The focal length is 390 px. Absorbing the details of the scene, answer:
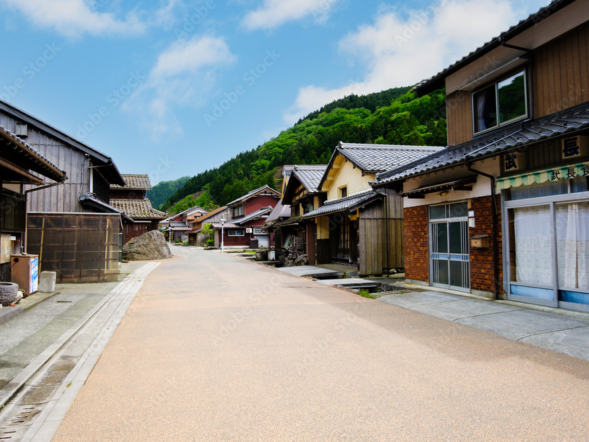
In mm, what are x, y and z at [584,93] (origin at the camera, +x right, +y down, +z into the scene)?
(5565, -2461, 7754)

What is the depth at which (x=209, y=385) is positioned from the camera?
13.8 ft

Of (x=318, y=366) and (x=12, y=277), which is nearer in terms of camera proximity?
(x=318, y=366)

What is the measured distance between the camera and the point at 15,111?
1599 centimetres

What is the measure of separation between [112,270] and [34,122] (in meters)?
7.88

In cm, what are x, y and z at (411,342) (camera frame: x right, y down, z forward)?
(174, 182, 591)

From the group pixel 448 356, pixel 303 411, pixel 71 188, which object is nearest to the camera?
pixel 303 411

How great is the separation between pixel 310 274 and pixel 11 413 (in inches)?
534

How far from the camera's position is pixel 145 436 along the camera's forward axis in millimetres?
3123

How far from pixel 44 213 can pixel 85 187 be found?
4345 millimetres

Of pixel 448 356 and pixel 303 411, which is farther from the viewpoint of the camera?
pixel 448 356

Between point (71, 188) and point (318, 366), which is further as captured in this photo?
point (71, 188)

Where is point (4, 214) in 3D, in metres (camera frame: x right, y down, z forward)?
(-7.39, -0.17, 9.73)

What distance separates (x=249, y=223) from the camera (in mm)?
48824

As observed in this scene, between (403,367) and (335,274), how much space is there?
11.9 m

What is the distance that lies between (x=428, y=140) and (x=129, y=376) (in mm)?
33551

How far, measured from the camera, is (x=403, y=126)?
37.8m

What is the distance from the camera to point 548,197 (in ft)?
25.9

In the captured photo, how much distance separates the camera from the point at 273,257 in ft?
88.2

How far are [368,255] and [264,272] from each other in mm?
5838

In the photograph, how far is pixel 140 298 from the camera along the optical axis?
10.5 m

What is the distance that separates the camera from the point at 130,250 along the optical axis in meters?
28.6

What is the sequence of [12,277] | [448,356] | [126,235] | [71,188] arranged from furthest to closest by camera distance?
[126,235] → [71,188] → [12,277] → [448,356]
